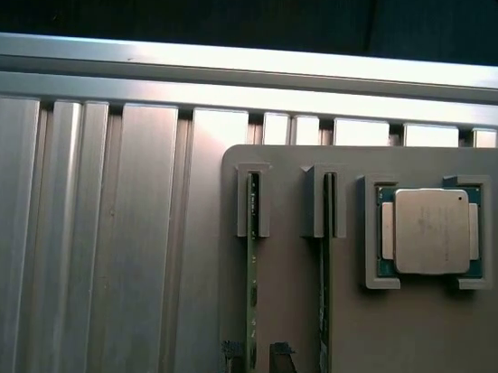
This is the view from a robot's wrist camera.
Input: To start with the leftmost of the two items in the image, which should the arm pick up, the square silver processor or the grey end bracket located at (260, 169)?
Output: The grey end bracket
Input: To approach the grey end bracket from the side facing the square silver processor, do I come in from the right or left, in the camera view?
Output: Right
